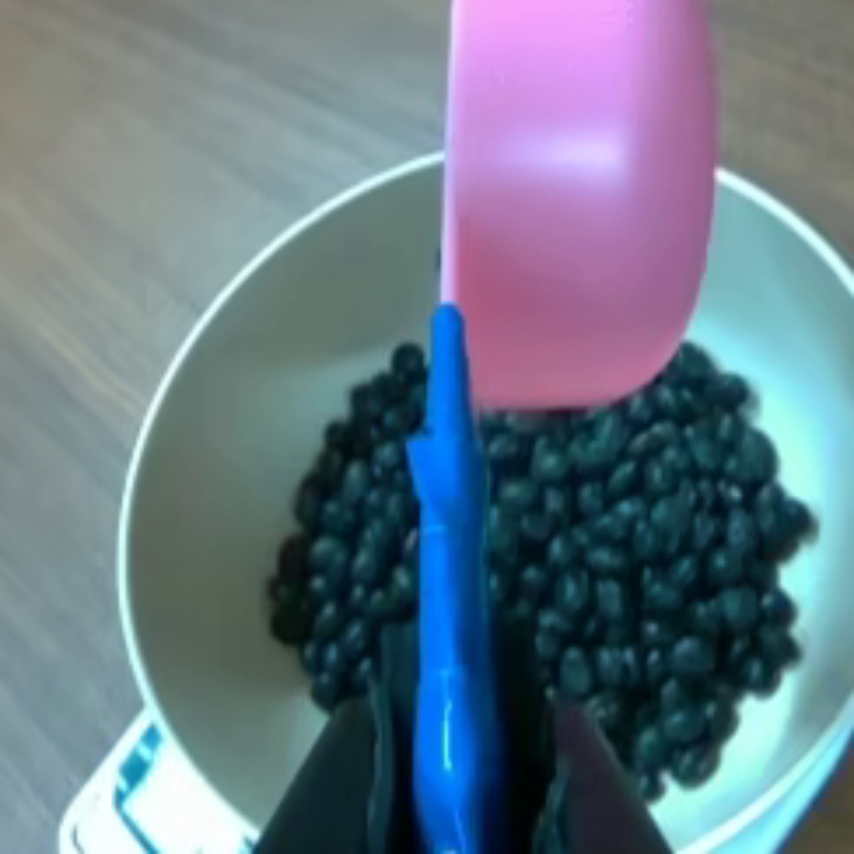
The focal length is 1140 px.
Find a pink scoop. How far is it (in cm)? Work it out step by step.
Location: (579, 110)
Edge pixels: (449, 147), (715, 158)
Apparent span = √((715 - 449)² + (158 - 147)²) = 266 px
Actual span ≈ 3.4 cm
Depth = focal length × actual span / apparent span = 1140 × 3.4 / 266 = 14.6 cm
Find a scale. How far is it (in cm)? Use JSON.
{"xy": [152, 845], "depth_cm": 30.3}
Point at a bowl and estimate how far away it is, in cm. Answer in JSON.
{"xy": [330, 295], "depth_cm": 29.0}
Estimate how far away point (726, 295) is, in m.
0.270
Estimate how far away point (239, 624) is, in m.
0.266
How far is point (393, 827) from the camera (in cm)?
7.7
